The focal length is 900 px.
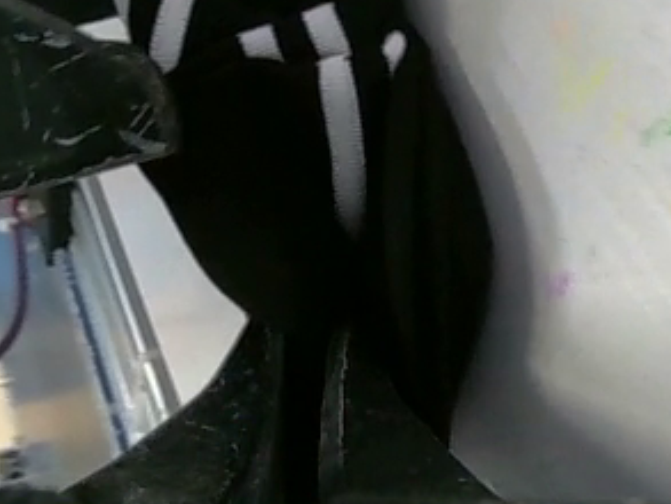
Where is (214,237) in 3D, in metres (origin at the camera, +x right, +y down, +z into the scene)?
(-0.018, -0.002, 0.135)

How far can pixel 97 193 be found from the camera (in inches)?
13.98

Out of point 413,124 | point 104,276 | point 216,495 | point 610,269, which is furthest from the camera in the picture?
point 104,276

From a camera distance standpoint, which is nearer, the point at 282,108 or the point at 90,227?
the point at 282,108

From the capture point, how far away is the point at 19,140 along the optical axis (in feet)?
0.380

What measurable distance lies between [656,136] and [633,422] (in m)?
0.035

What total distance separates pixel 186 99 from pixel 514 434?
6.8cm

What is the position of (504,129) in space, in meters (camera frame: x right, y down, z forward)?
(0.023, -0.016, 0.119)

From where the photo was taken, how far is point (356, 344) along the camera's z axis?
0.124 m

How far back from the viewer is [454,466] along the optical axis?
82 mm

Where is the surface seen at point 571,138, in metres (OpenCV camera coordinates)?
(0.029, -0.014, 0.108)

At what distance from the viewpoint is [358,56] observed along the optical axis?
0.128m

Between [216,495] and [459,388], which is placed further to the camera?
[459,388]

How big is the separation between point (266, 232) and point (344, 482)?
0.059m

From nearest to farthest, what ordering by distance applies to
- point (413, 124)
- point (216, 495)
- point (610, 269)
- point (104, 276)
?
1. point (216, 495)
2. point (610, 269)
3. point (413, 124)
4. point (104, 276)

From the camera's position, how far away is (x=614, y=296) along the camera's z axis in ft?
0.350

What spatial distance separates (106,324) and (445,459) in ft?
1.036

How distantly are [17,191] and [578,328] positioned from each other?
0.076 m

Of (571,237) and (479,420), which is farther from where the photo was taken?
(479,420)

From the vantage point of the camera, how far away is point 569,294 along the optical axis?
0.374 ft

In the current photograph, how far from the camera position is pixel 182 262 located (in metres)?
0.268

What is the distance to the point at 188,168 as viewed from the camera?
13.4cm
